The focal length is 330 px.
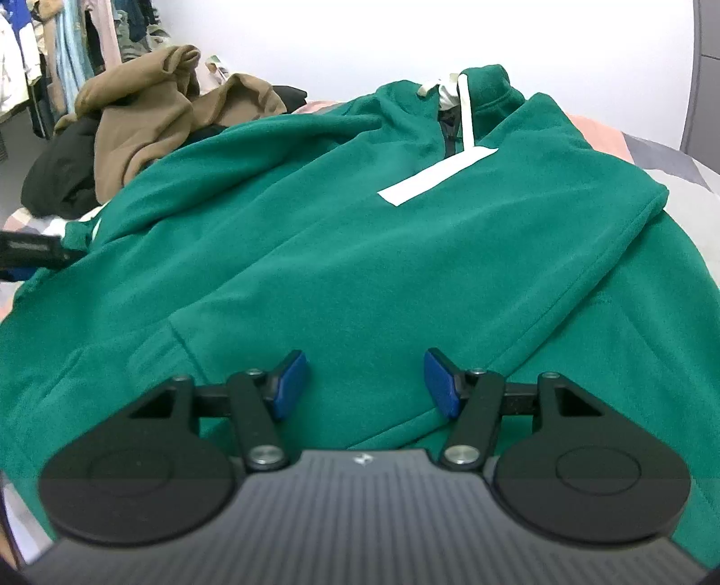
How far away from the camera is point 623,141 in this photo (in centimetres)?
39.9

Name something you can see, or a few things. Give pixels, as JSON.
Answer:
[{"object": "hoodie", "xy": [360, 252]}]

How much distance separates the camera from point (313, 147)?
0.41m

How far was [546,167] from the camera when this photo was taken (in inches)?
10.56

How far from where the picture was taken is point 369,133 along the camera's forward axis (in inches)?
16.25

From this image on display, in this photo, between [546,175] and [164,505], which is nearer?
[164,505]

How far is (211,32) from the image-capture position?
4.801 feet

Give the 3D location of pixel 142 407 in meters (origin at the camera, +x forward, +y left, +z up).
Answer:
(0.068, 0.057, -0.035)

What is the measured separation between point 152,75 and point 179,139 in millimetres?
141

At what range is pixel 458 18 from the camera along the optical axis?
1.12m

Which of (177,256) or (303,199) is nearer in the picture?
(177,256)

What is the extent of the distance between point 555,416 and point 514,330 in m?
0.09

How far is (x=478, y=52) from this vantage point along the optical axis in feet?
3.93

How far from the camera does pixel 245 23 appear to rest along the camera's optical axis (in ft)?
4.58

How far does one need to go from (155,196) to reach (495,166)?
351mm

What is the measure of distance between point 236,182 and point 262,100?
0.30 metres

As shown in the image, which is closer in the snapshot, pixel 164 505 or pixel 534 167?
pixel 164 505

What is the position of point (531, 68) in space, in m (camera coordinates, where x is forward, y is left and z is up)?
(1.145, -0.762, 0.936)
